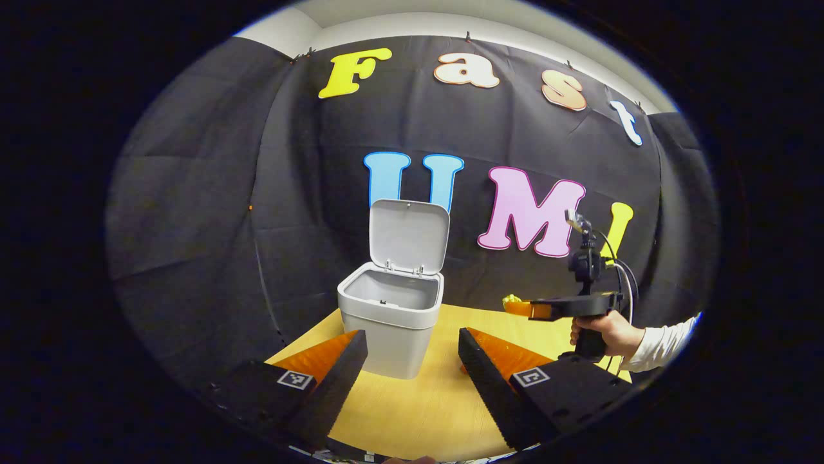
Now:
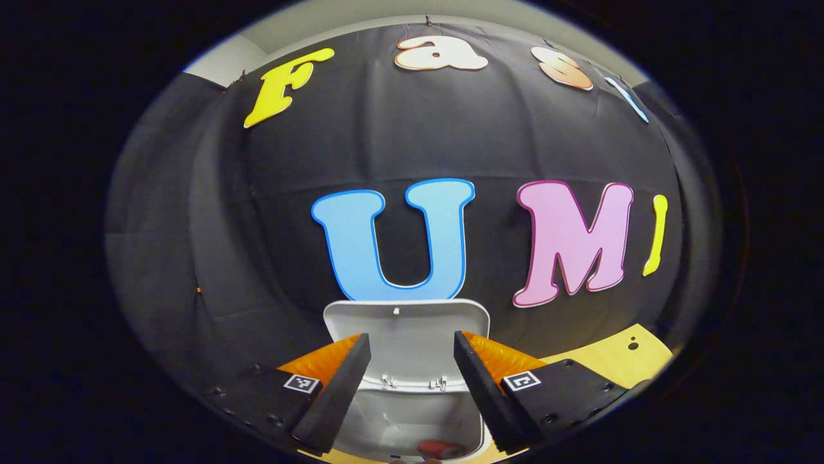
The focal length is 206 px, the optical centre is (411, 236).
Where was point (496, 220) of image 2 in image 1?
[475, 185]
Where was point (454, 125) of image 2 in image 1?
[461, 125]
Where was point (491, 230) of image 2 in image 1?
[469, 189]
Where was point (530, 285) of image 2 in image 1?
[490, 232]
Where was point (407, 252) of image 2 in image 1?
[417, 194]
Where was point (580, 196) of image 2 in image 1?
[534, 182]
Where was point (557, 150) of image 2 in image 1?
[526, 149]
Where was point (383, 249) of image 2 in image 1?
[403, 189]
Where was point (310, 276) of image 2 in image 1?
[349, 203]
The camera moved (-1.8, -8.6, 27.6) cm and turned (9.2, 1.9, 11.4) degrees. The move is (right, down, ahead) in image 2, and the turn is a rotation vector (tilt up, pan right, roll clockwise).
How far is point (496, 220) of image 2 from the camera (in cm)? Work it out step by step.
In image 1: (475, 185)
Lens distortion: too large to triangulate
Depth by eye ~ 36.9 cm
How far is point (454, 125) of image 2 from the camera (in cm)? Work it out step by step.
In image 1: (461, 125)
Lens distortion: too large to triangulate
Depth by eye ~ 34.3 cm
